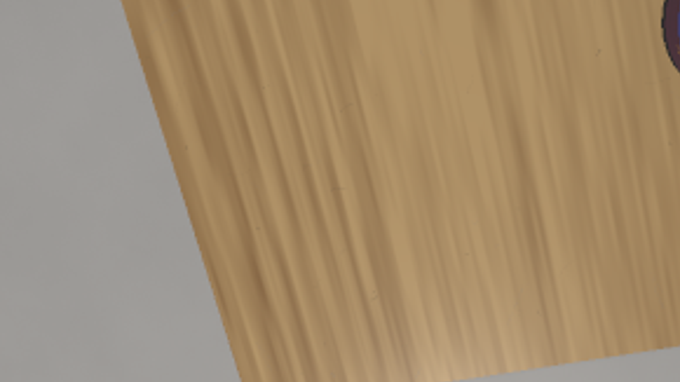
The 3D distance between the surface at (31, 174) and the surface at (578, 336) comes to 23 cm.
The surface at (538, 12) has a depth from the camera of 30 cm.
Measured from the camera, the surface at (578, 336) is 31 cm away.
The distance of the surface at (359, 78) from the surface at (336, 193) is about 4 cm.
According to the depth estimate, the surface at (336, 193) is 33 cm from the camera.
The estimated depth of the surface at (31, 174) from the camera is 36 cm.
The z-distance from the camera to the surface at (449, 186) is 32 cm.
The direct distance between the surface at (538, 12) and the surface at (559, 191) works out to 6 cm.
